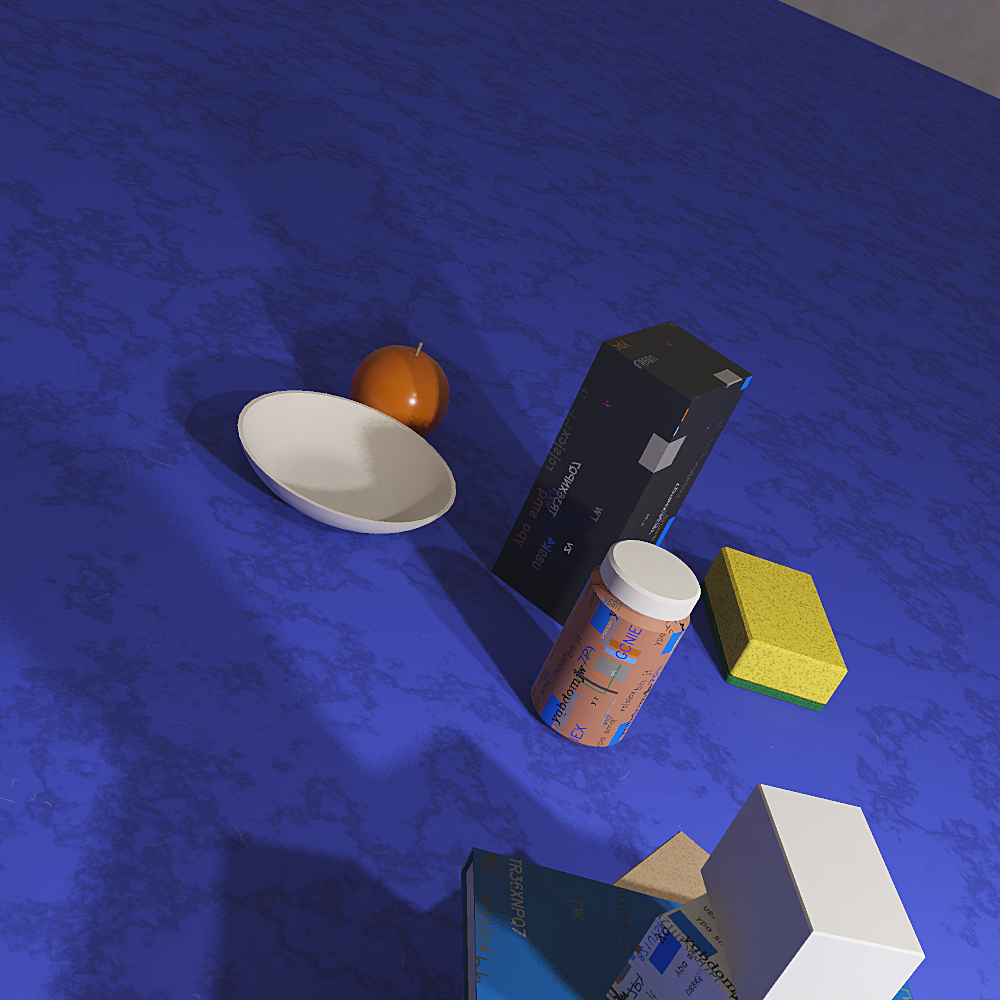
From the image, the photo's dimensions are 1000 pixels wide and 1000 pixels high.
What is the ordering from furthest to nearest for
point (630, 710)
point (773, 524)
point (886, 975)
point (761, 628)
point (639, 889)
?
point (773, 524) > point (761, 628) > point (630, 710) > point (639, 889) > point (886, 975)

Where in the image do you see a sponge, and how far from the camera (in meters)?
(771, 630), 0.952 meters

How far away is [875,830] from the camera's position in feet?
2.888

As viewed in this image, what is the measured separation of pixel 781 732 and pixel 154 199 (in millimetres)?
682

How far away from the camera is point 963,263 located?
7.102ft

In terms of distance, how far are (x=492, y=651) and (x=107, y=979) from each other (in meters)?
0.344

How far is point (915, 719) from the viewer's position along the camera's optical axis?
100.8 cm

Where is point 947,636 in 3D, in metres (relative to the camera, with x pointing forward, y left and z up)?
(1.132, -0.346, -0.106)

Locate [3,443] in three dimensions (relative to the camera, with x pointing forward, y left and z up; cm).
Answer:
(85.7, 29.1, 3.3)

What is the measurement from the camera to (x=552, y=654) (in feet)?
2.726

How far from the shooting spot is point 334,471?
3.180 ft

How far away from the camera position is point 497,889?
0.582 m

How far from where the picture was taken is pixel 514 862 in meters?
0.599

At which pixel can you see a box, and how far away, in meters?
(620,460), 0.878 meters

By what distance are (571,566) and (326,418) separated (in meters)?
0.205

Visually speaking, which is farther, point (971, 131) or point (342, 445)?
point (971, 131)

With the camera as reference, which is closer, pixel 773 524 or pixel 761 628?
pixel 761 628

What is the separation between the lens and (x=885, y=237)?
6.919 ft

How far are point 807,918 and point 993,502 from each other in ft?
3.281
